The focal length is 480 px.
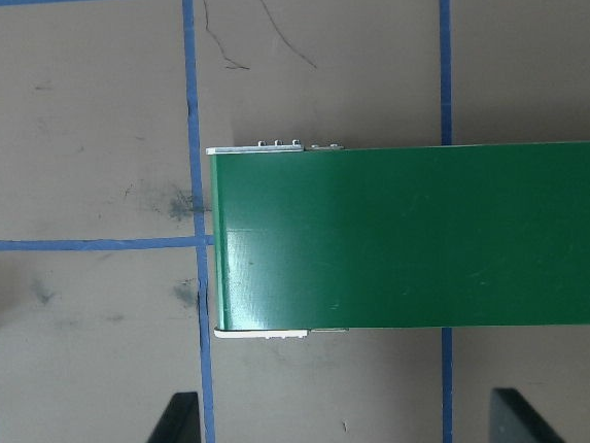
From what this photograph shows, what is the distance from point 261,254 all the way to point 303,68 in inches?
7.35

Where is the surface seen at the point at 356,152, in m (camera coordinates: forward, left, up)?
(0.394, -0.051, 0.057)

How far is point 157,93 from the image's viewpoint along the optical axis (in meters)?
0.469

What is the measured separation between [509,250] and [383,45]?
221 mm

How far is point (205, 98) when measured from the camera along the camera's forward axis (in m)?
0.466

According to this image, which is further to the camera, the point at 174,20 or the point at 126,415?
the point at 126,415

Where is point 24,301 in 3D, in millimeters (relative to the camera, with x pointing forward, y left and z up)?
(493, 278, -82)

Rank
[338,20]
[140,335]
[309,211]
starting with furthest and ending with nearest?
[140,335] → [338,20] → [309,211]

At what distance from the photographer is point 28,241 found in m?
0.488

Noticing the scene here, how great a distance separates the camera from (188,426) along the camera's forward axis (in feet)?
0.433

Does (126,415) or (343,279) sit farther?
(126,415)

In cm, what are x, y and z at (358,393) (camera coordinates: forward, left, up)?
(47.8, -6.5, -17.3)

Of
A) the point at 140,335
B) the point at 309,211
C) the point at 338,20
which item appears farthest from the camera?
the point at 140,335

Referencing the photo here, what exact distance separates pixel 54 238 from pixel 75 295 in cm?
6.1

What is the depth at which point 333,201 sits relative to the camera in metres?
0.398

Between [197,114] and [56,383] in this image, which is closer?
[197,114]

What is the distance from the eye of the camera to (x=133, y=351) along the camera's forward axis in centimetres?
49.0

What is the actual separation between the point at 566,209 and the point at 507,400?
312 millimetres

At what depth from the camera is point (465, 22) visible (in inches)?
17.54

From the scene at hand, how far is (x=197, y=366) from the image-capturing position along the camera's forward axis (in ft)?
1.597

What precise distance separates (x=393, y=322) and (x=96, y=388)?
0.317 metres

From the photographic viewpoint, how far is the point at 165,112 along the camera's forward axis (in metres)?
0.469

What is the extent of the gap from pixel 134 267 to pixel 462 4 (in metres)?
0.407
